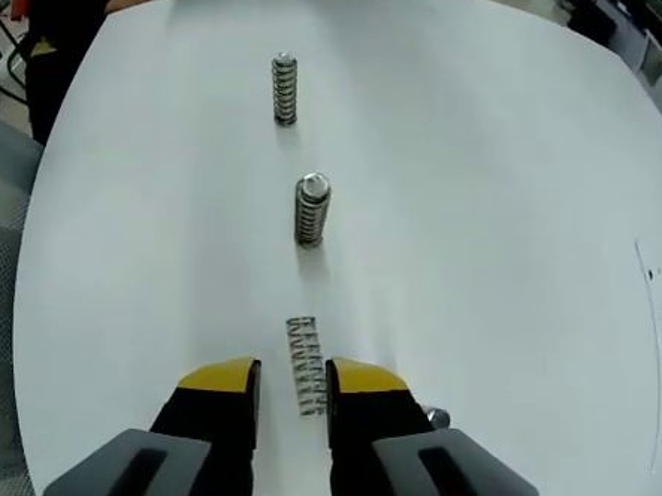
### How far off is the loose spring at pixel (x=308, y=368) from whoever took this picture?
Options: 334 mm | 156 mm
156 mm

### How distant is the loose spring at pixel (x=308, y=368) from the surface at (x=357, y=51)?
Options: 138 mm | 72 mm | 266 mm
266 mm

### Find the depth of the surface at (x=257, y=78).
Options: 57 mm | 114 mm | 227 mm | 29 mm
227 mm

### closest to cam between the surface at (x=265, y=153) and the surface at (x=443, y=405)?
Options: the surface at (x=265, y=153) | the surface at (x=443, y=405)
the surface at (x=443, y=405)

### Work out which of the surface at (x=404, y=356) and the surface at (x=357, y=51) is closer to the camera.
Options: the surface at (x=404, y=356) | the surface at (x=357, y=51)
the surface at (x=404, y=356)

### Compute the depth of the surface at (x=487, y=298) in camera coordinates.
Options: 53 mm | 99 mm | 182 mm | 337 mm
182 mm

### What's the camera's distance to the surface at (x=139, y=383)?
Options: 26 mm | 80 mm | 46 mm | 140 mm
140 mm

